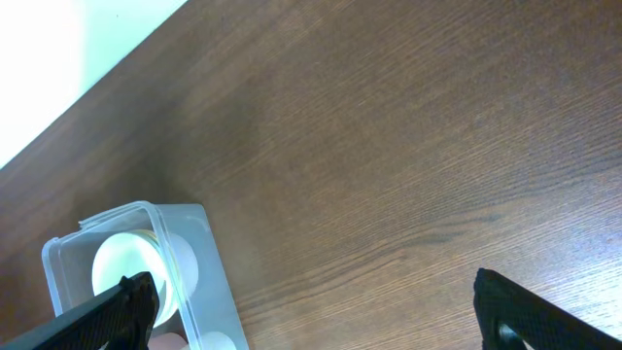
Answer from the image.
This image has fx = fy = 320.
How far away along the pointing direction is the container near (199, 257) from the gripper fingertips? About 22.4 cm
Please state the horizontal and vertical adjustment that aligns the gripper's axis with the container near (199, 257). 12.9 cm to the left and 17.2 cm down
